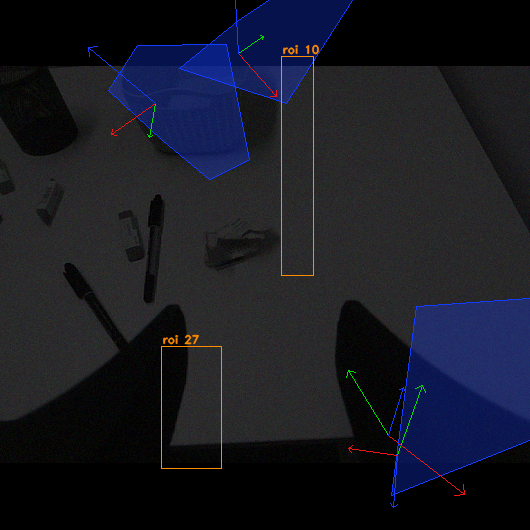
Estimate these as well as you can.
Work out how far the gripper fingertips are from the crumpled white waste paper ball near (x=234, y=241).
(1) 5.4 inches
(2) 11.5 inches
2
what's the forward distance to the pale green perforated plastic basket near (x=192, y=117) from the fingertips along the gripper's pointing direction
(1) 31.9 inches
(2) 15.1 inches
2
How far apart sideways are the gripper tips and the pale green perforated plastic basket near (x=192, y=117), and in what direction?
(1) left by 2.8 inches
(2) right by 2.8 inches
1
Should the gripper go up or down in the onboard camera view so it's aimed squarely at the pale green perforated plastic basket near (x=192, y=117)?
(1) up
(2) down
1
